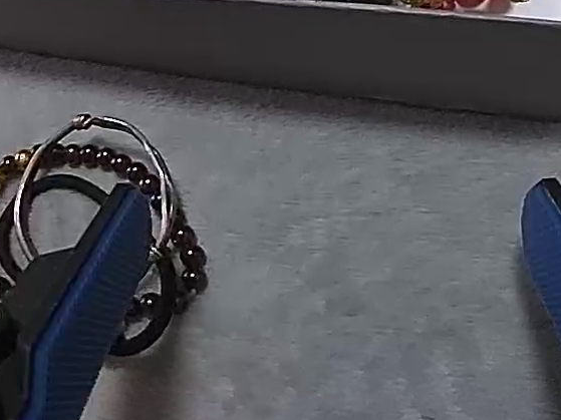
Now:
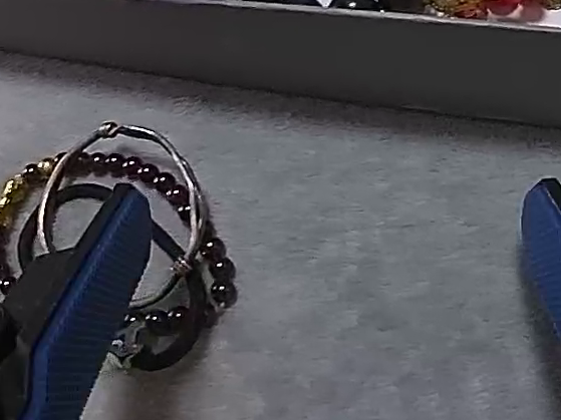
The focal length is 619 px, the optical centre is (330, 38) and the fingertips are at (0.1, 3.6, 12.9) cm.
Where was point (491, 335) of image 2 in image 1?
[458, 320]
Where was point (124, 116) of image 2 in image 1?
[98, 108]
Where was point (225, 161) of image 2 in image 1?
[196, 151]
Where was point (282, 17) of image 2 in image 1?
[253, 9]
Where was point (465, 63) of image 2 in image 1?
[431, 54]
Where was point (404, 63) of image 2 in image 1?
[372, 54]
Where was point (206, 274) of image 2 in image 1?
[177, 261]
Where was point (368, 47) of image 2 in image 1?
[337, 39]
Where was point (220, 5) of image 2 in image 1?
out of view
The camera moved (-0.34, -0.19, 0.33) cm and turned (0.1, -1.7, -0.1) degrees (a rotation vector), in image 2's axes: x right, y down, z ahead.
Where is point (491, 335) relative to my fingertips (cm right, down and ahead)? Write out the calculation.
In image 1: (458, 320)
Lens distortion: too large to triangulate
Depth by eye ≈ 11.5 cm
Right of the camera ≈ 3.3 cm
Down from the camera ≈ 6.2 cm
Offset = (right, down, depth) − fingertips = (3.3, 6.2, 11.5) − (0.1, 3.6, 12.9) = (3.2, 2.6, -1.4) cm
Between the fingers? no
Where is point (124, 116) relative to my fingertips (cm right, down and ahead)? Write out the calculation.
In image 1: (98, 108)
Lens distortion: too large to triangulate
Depth by eye ≈ 16.7 cm
Right of the camera ≈ -5.8 cm
Down from the camera ≈ 2.2 cm
Offset = (right, down, depth) − fingertips = (-5.8, 2.2, 16.7) − (0.1, 3.6, 12.9) = (-5.9, -1.4, 3.8) cm
Between the fingers? no
